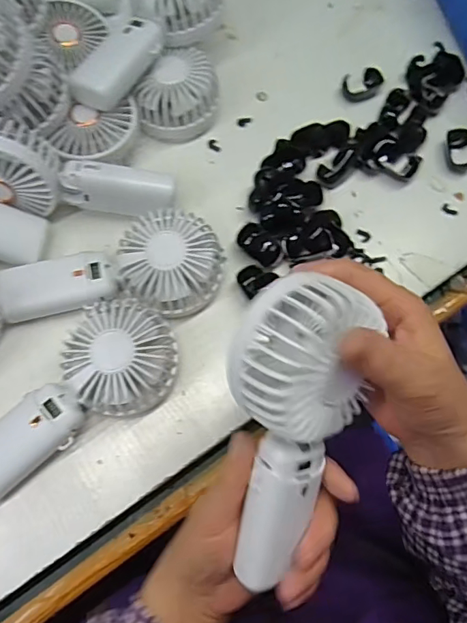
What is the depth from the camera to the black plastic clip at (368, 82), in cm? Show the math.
Opposite edges: (341, 93), (384, 78)
Real size across the view ~ 4.6 cm
Apparent size = sqrt((384 - 341)**2 + (93 - 78)**2) = 46 px
Focal length ~ 480 px
Depth = focal length * real size / apparent size = 480 * 4.6 / 46 = 48.0 cm
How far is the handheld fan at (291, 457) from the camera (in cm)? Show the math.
Opposite edges: (351, 286), (240, 583)
Real size across the view ~ 17.1 cm
Apparent size = sqrt((351 - 240)**2 + (583 - 286)**2) = 317 px
Depth = focal length * real size / apparent size = 480 * 17.1 / 317 = 25.9 cm
